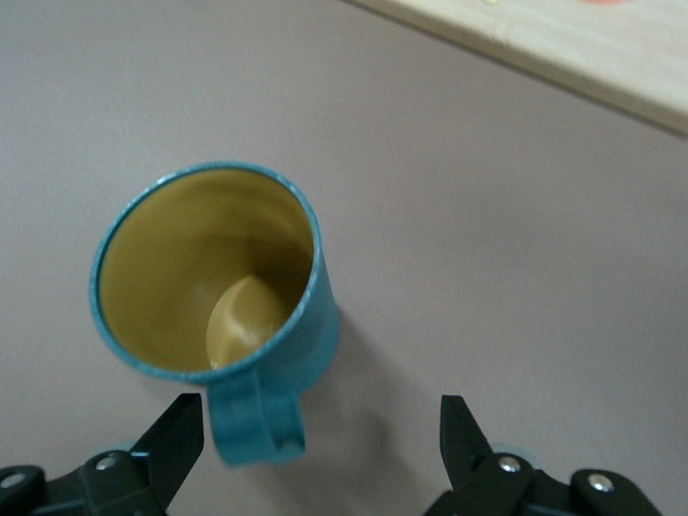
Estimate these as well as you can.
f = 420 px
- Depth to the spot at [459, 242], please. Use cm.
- approx. 24.2 cm
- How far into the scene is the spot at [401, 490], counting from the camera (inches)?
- approx. 7.5 in
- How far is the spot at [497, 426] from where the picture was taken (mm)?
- approx. 199 mm
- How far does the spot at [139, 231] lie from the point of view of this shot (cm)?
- approx. 14.4 cm
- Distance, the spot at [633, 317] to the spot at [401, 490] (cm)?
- approx. 14.8 cm
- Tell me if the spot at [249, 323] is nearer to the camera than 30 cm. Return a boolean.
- true
